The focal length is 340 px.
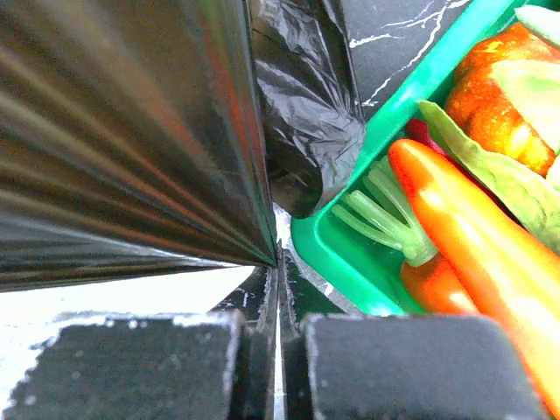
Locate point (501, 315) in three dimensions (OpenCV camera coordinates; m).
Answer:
(0.084, 0.039, 0.130)

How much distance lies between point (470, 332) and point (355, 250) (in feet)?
0.437

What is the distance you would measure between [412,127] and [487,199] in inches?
1.60

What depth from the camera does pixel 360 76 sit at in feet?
0.629

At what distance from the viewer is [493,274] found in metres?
0.127

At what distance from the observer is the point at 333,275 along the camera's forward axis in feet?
0.463

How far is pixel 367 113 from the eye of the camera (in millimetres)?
193

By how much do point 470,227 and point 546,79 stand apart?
0.053 metres

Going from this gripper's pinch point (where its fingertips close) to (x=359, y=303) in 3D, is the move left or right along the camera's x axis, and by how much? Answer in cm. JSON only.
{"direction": "right", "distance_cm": 3.3}

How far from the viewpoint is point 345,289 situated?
0.141m

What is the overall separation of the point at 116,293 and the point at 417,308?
0.175 meters

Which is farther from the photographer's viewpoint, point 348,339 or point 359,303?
point 359,303

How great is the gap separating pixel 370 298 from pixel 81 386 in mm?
124

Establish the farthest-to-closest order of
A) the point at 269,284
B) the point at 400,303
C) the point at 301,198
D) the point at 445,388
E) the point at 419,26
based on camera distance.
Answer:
the point at 419,26 → the point at 400,303 → the point at 301,198 → the point at 269,284 → the point at 445,388

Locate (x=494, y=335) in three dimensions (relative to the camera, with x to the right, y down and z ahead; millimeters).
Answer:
(21, 12, 33)

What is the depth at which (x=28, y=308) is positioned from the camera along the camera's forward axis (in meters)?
0.222

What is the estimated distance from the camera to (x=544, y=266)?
0.123 meters

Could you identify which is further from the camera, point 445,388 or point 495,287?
point 495,287

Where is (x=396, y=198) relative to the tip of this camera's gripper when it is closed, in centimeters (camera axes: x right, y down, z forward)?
(5.3, -2.6, 0.5)

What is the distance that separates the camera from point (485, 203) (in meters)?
0.126

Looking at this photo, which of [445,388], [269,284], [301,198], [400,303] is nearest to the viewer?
[445,388]

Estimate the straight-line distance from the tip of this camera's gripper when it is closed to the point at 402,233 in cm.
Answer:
6.1

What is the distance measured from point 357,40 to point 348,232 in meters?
0.108

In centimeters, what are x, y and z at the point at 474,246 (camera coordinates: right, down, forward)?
(7.2, 1.2, 12.7)

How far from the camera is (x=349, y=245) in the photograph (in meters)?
0.164

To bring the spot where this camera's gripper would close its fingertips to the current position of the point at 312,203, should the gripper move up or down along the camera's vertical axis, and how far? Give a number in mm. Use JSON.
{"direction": "up", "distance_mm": 23}
